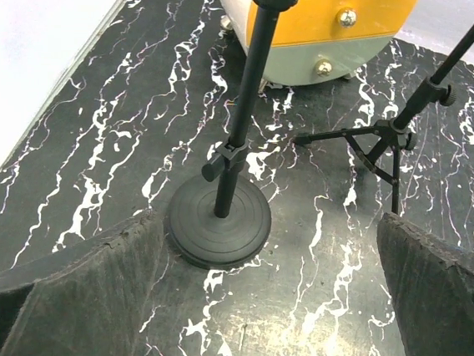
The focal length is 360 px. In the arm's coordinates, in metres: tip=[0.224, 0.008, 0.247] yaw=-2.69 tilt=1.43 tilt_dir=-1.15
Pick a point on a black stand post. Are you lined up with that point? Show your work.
Black stand post: pixel (218, 224)
Spot straight below the gripper: (218, 320)
Gap right in the picture ≈ -0.009 m
Gap up in the picture ≈ 0.092 m
Picture right, in the arm's axes = (cos(yaw), sin(yaw)) = (cos(-2.69), sin(-2.69)) = (-0.900, -0.436)
Picture up, in the arm's axes = (-sin(yaw), cos(yaw)) = (0.436, -0.900)
Move = gap right · picture right + gap up · picture up = -0.009 · (-0.900, -0.436) + 0.092 · (0.436, -0.900) = (0.048, -0.079) m
Goal = tip + move = (0.224, 0.008) + (0.048, -0.079) = (0.272, -0.071) m
Distance to move = √(0.048² + (-0.079)²) = 0.092 m
Lined up (within 0.02 m)? 0.092 ≥ 0.02, so no
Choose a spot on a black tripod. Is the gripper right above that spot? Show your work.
Black tripod: pixel (397, 139)
Spot straight below the gripper: (218, 320)
Gap right in the picture ≈ 0.176 m
Gap up in the picture ≈ 0.181 m
Picture right, in the arm's axes = (cos(yaw), sin(yaw)) = (cos(-2.69), sin(-2.69)) = (-0.900, -0.436)
Picture up, in the arm's axes = (-sin(yaw), cos(yaw)) = (0.436, -0.900)
Move = gap right · picture right + gap up · picture up = 0.176 · (-0.900, -0.436) + 0.181 · (0.436, -0.900) = (-0.079, -0.240) m
Goal = tip + move = (0.224, 0.008) + (-0.079, -0.240) = (0.145, -0.232) m
Distance to move = √((-0.079)² + (-0.240)²) = 0.253 m
Lined up (within 0.02 m)? 0.253 ≥ 0.02, so no
